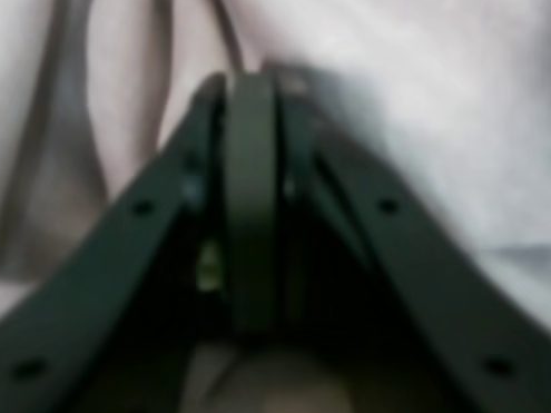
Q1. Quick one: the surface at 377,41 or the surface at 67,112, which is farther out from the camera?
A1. I'd go with the surface at 67,112.

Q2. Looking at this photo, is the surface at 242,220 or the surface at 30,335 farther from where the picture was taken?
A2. Looks like the surface at 242,220.

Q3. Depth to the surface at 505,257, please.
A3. It's about 10 cm away.

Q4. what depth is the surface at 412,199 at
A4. The camera is 8 cm from the surface at 412,199.

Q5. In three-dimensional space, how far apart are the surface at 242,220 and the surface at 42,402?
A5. ~4 cm

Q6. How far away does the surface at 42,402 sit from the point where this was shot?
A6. That's 5 cm.

